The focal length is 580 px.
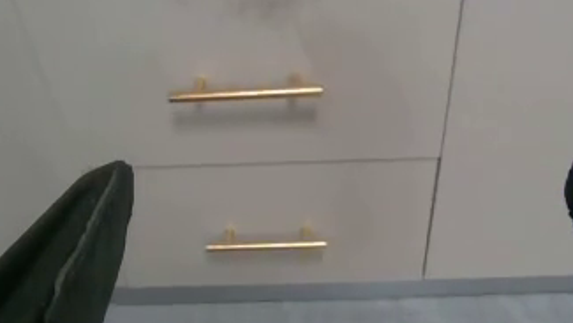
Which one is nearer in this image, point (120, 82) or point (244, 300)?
point (120, 82)

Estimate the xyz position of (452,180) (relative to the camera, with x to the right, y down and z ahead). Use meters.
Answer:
(0.188, 0.022, 0.645)

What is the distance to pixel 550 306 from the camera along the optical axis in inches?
29.57

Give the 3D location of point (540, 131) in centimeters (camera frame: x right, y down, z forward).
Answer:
(26.8, -3.1, 59.8)

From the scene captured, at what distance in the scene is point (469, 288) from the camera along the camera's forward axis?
782 millimetres

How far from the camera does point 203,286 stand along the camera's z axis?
31.02 inches

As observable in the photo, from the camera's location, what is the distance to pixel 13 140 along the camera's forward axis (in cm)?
62.3

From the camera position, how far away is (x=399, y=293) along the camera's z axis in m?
0.789

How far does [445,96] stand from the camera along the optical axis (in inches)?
22.36

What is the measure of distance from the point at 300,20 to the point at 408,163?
20.8 cm

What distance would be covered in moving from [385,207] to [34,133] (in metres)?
0.395

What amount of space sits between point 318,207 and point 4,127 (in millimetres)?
349

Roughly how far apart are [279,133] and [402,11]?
17.9 cm

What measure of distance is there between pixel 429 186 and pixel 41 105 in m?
0.423

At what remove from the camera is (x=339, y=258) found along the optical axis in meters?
0.751

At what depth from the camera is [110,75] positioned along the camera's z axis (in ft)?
1.849

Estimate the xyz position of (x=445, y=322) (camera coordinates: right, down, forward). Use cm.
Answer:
(21.1, 21.5, 74.9)

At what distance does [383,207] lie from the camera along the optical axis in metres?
0.674

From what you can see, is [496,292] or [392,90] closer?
[392,90]

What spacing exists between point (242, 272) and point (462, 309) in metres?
0.301
